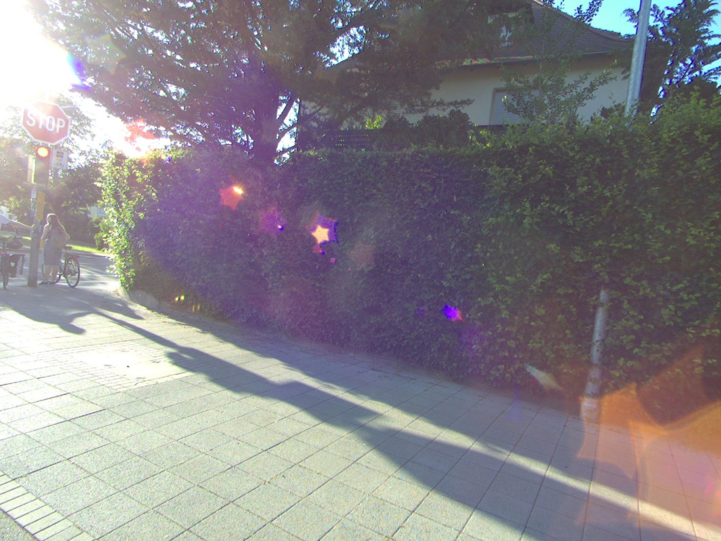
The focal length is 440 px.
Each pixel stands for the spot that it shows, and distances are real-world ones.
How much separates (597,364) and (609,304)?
63 cm

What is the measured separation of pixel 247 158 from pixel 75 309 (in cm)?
413

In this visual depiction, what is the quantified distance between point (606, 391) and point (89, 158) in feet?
118

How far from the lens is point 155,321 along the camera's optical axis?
7643 millimetres

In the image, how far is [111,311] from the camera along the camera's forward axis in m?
8.15

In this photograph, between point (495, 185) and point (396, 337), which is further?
point (396, 337)

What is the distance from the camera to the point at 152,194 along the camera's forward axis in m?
7.88

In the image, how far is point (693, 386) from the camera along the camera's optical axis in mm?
4387

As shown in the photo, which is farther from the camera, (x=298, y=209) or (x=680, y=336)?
(x=298, y=209)

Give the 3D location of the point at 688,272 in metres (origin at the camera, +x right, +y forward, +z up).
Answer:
(3.21, 4.32, -0.02)

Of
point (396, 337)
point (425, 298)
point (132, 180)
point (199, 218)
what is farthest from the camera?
point (132, 180)

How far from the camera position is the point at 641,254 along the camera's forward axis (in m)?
4.52

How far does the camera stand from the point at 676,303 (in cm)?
435

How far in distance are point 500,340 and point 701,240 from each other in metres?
2.15

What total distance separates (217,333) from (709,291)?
6.38 metres

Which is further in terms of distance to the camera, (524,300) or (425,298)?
(425,298)

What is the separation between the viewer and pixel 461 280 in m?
5.49

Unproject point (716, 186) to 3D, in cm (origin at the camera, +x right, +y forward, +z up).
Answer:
(335, 417, 76)

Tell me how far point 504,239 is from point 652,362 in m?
1.92

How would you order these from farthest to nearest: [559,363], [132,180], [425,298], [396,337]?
1. [132,180]
2. [396,337]
3. [425,298]
4. [559,363]

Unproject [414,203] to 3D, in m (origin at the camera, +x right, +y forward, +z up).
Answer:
(0.70, 5.78, 0.84)

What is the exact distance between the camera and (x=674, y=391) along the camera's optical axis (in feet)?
14.5

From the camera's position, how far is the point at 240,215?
7.28 meters
